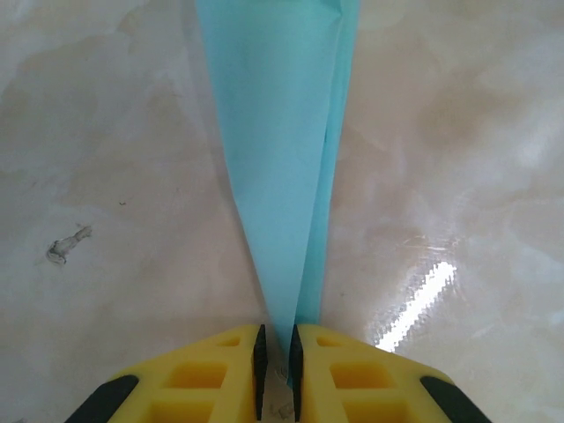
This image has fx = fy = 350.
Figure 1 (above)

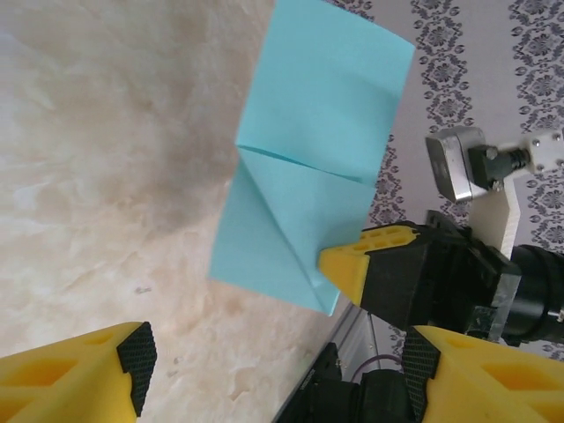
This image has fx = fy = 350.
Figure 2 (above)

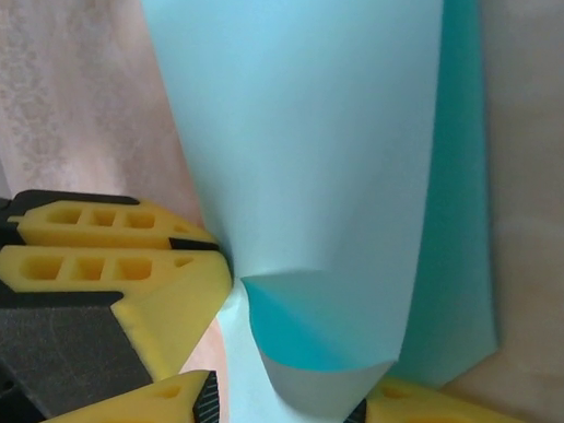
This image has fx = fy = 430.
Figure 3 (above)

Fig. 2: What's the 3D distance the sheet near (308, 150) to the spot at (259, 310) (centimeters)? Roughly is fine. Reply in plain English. The spot at (259, 310) lies at a distance from the sheet near (308, 150) of about 24 centimetres.
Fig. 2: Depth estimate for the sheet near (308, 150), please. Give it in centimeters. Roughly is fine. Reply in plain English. The camera's distance to the sheet near (308, 150) comes out to 22 centimetres.
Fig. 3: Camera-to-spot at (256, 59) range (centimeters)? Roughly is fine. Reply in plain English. Looking through the camera, the spot at (256, 59) is about 10 centimetres away.
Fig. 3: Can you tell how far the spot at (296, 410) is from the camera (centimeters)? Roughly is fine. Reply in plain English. The spot at (296, 410) has a depth from the camera of 10 centimetres.
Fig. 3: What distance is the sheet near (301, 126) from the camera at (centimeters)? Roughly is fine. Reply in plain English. The estimated depth of the sheet near (301, 126) from the camera is 10 centimetres.
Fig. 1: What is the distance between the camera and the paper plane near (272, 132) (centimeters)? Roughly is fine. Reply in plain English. The camera is separated from the paper plane near (272, 132) by 10 centimetres.
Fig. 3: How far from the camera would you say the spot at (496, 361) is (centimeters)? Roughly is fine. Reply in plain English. The spot at (496, 361) is at a depth of 7 centimetres.
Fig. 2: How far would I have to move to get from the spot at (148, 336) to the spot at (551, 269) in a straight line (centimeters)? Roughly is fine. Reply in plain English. A string stretched from the spot at (148, 336) to the spot at (551, 269) would measure 23 centimetres.
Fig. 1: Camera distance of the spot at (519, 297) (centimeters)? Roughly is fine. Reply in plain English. Seen from the camera, the spot at (519, 297) lies at a depth of 10 centimetres.
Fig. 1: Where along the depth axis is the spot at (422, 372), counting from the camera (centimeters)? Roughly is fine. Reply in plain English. The spot at (422, 372) lies at roughly 7 centimetres from the camera.
